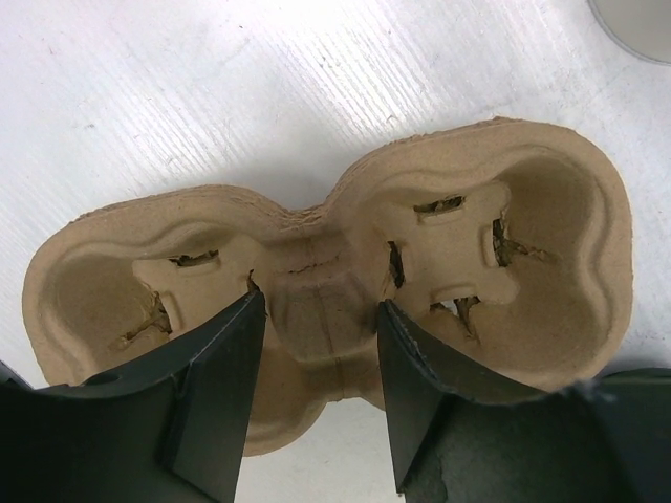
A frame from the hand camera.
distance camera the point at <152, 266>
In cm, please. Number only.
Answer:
18.1
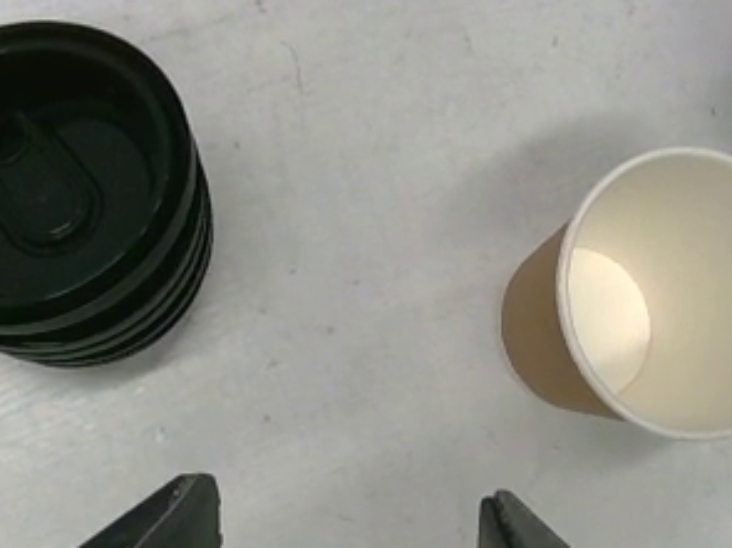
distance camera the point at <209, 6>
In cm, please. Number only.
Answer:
36.8
